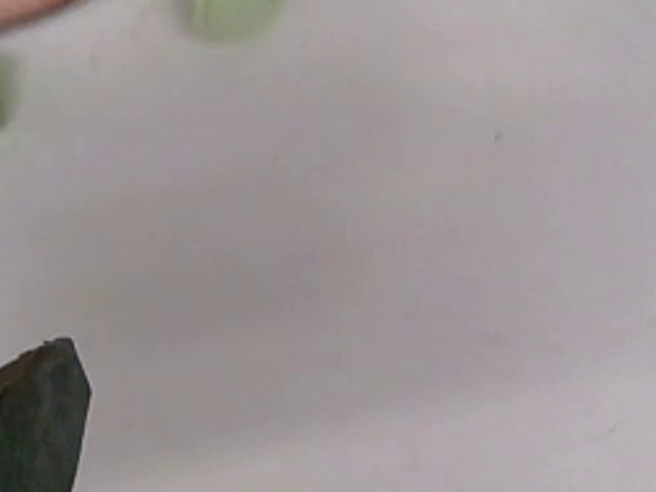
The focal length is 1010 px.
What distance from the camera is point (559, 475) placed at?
1.008 feet

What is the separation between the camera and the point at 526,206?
344mm

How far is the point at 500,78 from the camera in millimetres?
365

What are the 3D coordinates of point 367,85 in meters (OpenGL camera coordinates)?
(0.015, 0.059, -0.367)

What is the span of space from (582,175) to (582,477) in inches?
4.09

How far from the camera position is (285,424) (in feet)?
1.047

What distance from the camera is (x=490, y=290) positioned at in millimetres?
333

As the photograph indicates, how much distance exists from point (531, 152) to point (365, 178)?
0.194 feet

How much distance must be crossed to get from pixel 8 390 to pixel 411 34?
0.289 m

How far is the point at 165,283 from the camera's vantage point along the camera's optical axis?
341 millimetres

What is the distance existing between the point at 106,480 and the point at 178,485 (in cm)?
2.3

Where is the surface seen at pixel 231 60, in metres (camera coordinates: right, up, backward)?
(-0.036, 0.070, -0.375)

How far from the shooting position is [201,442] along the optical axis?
12.54 inches

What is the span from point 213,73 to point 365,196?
77 millimetres

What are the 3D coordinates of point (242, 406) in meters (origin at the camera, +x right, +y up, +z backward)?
(-0.027, -0.051, -0.322)

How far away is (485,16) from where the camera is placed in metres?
0.376

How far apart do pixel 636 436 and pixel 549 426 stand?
0.087 feet

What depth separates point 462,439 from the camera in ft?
1.030
